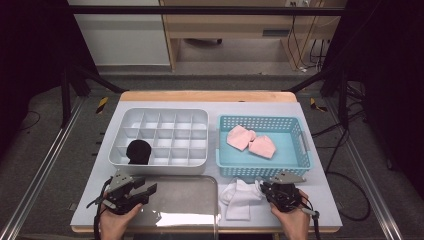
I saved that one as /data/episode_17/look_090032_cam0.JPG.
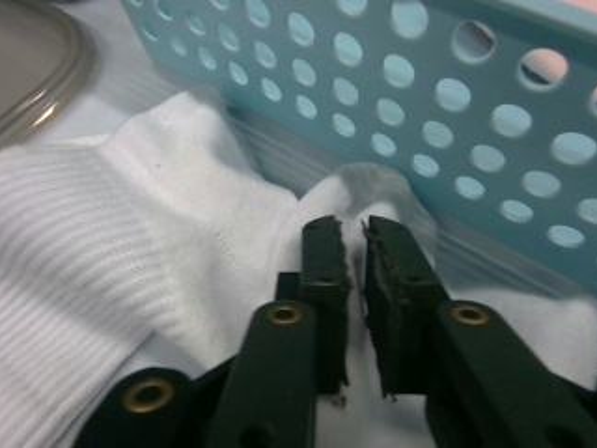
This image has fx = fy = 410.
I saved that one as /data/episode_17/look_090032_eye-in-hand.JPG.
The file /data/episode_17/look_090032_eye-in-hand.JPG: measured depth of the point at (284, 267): 10.8 centimetres
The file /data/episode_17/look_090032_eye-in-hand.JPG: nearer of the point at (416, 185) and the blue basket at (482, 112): the blue basket at (482, 112)
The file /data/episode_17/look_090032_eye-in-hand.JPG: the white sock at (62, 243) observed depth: 10.3 centimetres
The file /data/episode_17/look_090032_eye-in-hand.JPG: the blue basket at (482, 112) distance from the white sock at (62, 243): 10.9 centimetres
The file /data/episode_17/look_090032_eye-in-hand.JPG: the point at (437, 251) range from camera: 13.6 centimetres
